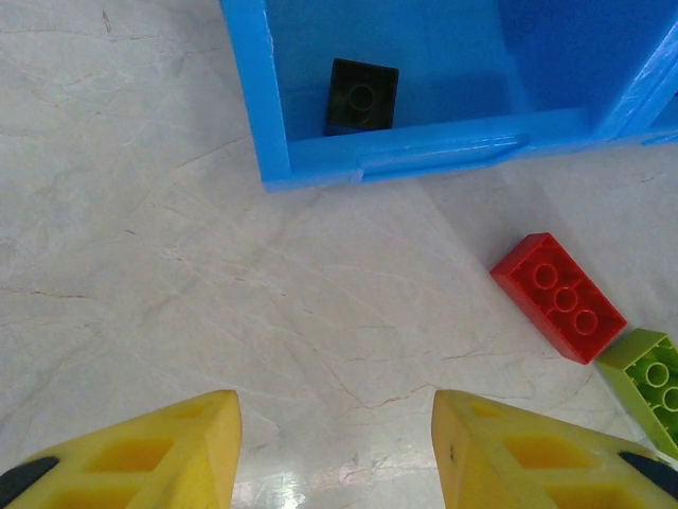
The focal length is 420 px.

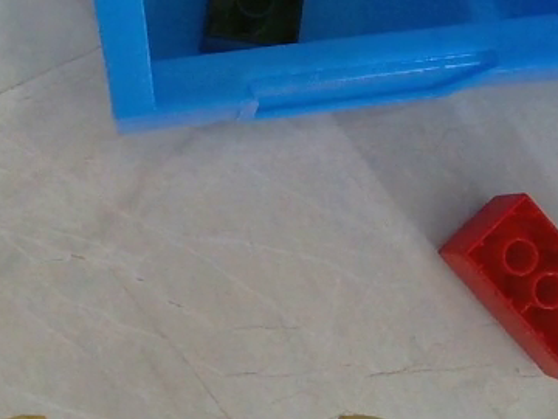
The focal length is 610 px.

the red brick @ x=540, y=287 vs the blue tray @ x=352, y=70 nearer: The blue tray
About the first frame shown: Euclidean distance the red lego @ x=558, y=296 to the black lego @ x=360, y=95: 142 millimetres
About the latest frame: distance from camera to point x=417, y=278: 240 millimetres
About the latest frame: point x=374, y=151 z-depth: 238 millimetres
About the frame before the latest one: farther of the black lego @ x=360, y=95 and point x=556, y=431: The black lego @ x=360, y=95
